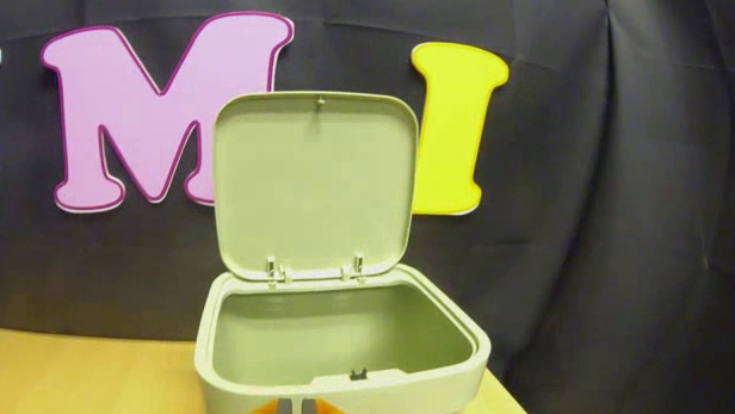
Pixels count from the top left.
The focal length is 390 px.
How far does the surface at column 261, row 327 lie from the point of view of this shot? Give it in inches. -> 14.7 inches
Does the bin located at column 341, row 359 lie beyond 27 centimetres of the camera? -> yes
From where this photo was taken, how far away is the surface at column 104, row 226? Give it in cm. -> 47.0 centimetres
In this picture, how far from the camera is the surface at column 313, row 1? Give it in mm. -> 441 millimetres
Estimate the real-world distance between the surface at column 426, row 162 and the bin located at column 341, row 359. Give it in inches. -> 13.1 inches
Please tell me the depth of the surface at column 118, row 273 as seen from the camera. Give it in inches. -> 20.3 inches
